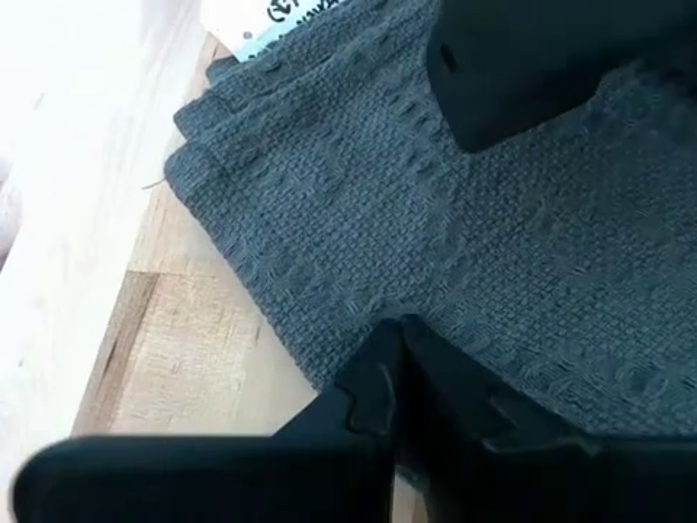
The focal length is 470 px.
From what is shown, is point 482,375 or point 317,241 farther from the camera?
point 317,241

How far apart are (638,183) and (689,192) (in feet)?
0.036

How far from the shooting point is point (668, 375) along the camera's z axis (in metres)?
0.090

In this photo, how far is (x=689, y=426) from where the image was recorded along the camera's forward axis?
0.086m

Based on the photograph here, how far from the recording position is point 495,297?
0.104m

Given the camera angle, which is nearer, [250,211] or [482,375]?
[482,375]

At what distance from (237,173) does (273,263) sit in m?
0.028

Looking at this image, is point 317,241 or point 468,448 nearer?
point 468,448

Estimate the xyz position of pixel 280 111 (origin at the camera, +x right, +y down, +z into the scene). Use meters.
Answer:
(-0.018, -0.040, 0.126)

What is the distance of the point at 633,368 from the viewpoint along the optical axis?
0.092m

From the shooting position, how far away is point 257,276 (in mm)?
110

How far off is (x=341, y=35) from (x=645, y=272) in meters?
0.098

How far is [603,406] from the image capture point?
9.0cm

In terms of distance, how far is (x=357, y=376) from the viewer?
75 mm

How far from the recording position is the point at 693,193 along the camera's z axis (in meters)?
0.105

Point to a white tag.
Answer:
(280,15)

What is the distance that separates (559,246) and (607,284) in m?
0.013

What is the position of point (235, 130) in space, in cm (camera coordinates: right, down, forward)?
(-2.9, -3.4, 12.4)
